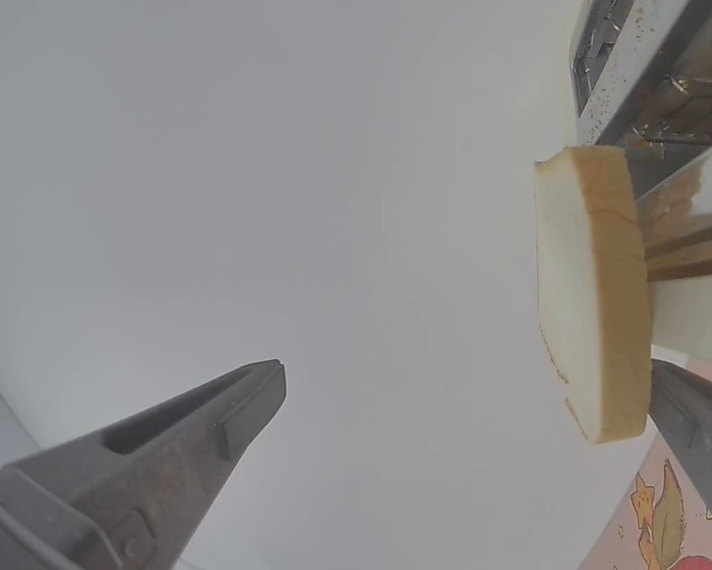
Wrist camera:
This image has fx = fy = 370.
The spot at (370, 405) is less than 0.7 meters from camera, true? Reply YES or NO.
YES

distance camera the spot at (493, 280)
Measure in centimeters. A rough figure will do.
26 centimeters

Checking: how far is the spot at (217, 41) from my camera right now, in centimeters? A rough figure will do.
23 centimeters

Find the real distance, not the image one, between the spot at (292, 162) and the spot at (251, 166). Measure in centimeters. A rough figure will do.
4 centimeters

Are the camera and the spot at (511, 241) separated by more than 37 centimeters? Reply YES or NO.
NO

